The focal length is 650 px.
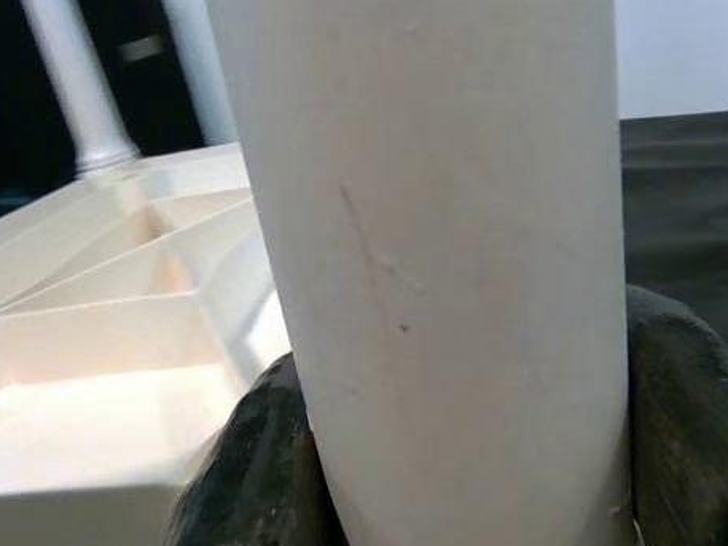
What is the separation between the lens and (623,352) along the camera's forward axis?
2.55 inches

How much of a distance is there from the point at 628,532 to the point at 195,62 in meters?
0.80

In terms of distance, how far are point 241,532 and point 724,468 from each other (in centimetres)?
4.2

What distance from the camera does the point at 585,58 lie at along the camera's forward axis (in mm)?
55

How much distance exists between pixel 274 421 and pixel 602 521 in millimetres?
36

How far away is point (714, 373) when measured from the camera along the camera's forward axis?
2.40 inches

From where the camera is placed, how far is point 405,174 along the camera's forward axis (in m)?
0.05

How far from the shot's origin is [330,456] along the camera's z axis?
0.07 m

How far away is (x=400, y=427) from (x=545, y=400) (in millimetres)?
14

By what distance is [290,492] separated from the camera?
6.1 cm

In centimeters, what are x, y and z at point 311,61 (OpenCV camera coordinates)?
(-0.4, -1.8, 5.4)

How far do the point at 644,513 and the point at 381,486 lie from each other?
28 mm

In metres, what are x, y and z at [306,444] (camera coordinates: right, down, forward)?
(-0.006, 0.018, 0.066)

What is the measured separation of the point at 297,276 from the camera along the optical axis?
0.202 ft

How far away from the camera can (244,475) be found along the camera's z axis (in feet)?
0.20

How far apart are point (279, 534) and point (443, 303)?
25 mm

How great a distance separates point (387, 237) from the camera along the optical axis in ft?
0.18

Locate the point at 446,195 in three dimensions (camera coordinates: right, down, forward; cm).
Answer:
(0.7, -0.7, 5.4)
